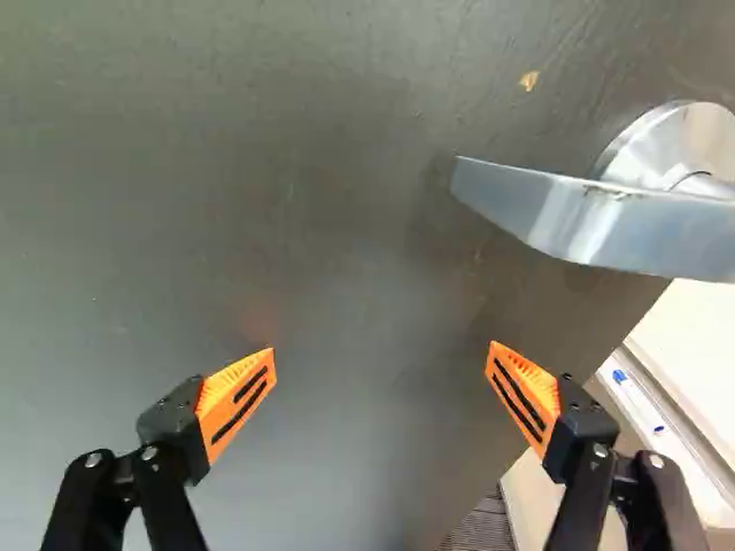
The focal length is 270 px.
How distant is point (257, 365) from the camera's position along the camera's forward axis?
15.9 centimetres

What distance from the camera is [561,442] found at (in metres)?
0.110

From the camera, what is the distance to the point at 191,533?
0.076 m

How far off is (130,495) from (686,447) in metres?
0.657

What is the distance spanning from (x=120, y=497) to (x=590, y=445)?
0.563 feet

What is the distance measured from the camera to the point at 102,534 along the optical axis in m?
0.077

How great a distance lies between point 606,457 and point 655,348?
0.567 meters

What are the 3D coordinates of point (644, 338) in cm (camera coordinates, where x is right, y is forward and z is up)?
(50.3, 50.5, -9.3)

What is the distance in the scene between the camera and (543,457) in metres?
0.120

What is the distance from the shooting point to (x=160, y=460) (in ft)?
0.311

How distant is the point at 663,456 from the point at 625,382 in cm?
53.4

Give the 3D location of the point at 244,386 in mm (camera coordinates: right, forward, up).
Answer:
(-71, 144, -52)

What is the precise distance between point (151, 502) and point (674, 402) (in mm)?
671

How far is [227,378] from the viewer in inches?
5.41

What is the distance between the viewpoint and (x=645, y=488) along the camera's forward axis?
91 mm

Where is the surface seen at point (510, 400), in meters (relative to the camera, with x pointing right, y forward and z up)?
(0.074, 0.152, -0.062)

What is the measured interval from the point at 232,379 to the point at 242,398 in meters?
0.015

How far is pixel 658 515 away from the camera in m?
0.080

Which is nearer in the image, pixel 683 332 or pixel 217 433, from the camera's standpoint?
pixel 217 433
